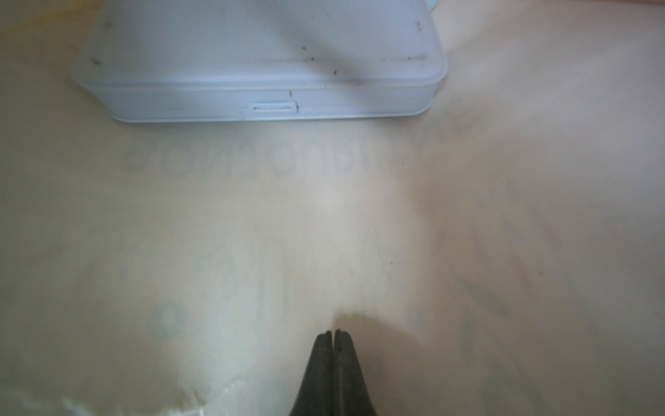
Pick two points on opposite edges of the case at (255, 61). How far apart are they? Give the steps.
Actual size ≈ 20.8 cm
Edges: (77, 61), (446, 61)
Apparent size = 446 - 77 = 369 px
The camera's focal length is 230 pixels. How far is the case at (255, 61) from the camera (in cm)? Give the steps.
Distance = focal length * actual size / apparent size = 230 * 20.8 / 369 = 13.0 cm
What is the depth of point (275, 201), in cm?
13.6
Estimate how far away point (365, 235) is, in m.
0.131
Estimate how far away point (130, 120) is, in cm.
14.5
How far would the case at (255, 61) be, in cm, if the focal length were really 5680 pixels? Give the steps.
Distance = focal length * actual size / apparent size = 5680 * 20.8 / 369 = 320.2 cm
